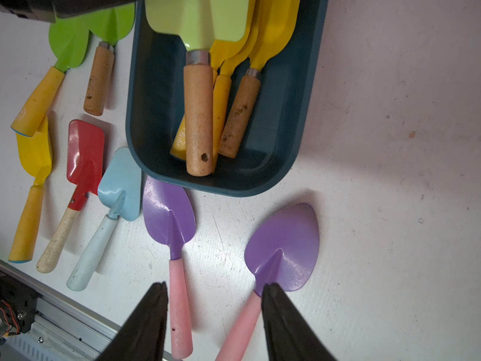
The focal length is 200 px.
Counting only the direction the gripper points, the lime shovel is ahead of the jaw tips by 4.8 inches.
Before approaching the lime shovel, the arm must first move 0.8 inches to the left and 2.1 inches up.
